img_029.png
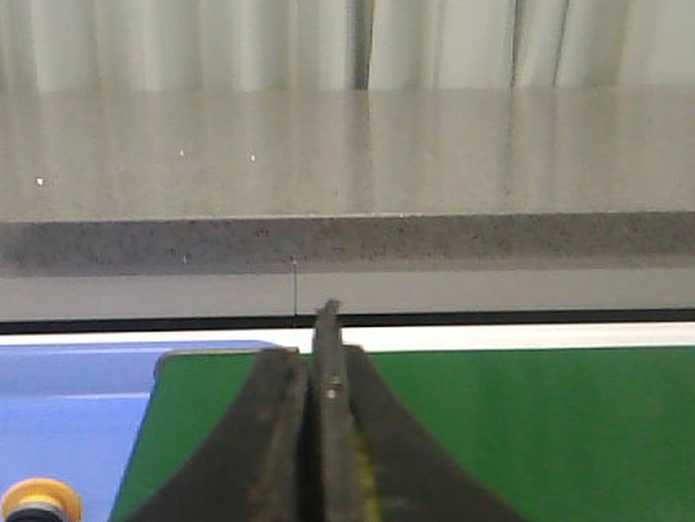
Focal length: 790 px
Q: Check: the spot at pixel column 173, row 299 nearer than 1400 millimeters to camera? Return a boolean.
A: true
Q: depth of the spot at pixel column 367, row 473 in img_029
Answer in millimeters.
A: 81 millimeters
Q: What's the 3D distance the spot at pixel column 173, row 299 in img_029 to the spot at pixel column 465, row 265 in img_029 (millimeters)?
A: 233 millimeters
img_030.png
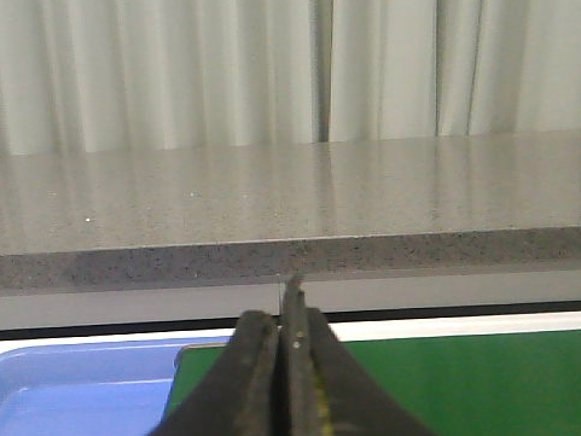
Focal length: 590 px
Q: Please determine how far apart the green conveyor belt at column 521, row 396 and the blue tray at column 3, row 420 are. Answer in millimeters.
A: 393 millimeters
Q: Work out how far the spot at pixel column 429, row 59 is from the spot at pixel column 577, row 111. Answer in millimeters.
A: 340 millimeters
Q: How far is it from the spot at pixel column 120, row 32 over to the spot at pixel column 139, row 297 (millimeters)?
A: 743 millimeters
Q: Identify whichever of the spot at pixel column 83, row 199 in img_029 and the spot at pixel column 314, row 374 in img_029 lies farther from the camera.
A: the spot at pixel column 83, row 199 in img_029
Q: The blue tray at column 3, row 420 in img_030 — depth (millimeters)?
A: 479 millimeters
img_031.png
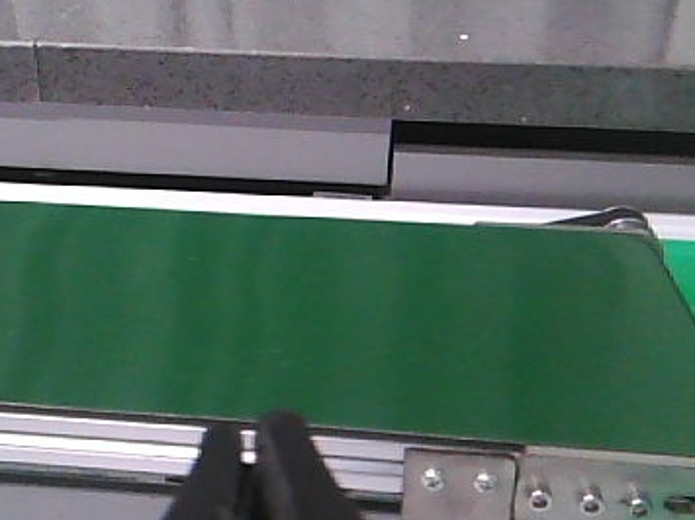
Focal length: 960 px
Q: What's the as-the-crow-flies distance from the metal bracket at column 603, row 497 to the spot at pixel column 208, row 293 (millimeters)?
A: 159 millimeters
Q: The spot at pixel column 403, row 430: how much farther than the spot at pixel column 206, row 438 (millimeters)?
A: 204 millimeters
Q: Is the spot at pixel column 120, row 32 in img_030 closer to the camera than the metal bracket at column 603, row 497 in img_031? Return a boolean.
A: false
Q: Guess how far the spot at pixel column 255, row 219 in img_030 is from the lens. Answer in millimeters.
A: 691 millimeters
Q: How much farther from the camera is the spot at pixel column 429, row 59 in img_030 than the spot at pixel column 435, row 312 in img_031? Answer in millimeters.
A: 836 millimeters
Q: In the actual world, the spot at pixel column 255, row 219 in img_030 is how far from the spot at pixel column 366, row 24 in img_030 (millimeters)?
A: 672 millimeters
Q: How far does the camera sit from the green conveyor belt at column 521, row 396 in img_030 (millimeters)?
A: 380 millimeters
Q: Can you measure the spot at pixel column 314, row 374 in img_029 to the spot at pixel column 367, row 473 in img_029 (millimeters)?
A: 30 millimeters
